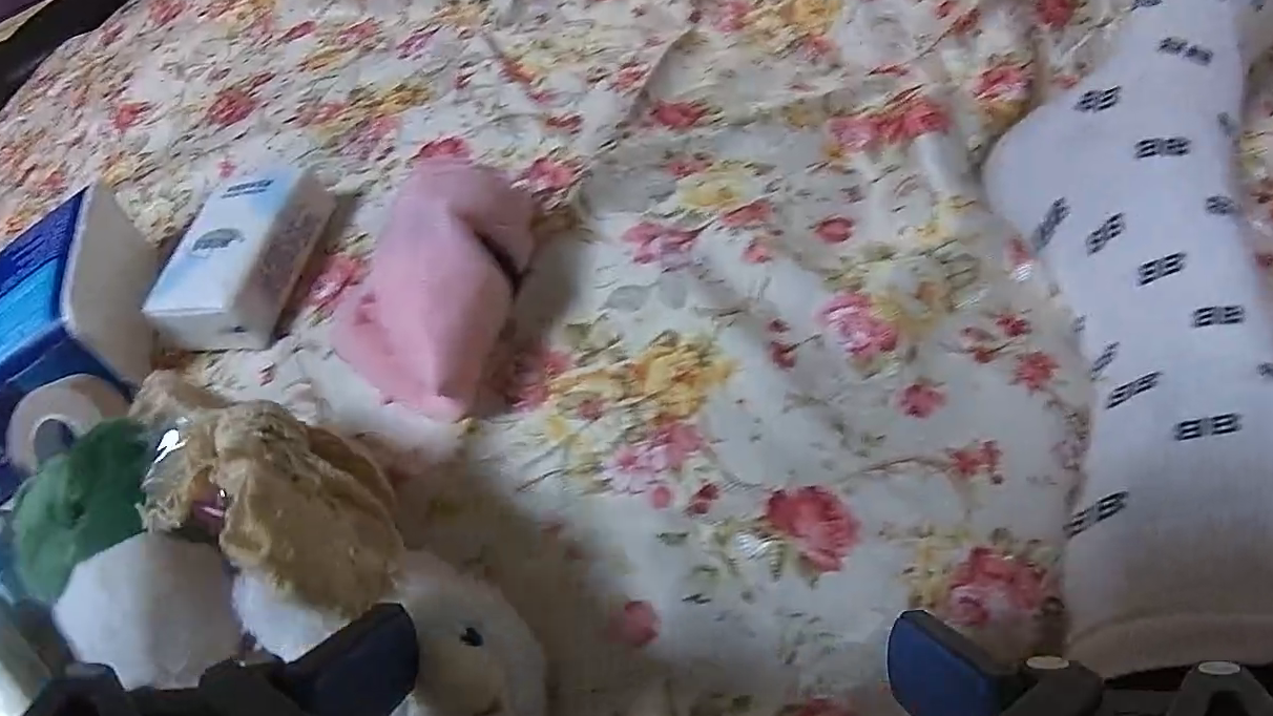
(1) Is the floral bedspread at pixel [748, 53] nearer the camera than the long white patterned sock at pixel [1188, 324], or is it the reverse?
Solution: It's the long white patterned sock.
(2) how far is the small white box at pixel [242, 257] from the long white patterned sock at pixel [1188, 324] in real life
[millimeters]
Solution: It's about 301 millimeters.
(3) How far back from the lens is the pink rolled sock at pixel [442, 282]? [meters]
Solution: Its depth is about 0.203 meters.
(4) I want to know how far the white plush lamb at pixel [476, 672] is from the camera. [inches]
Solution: Close to 5.4 inches.
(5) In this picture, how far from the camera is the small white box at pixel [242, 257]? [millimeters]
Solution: Maybe 241 millimeters.
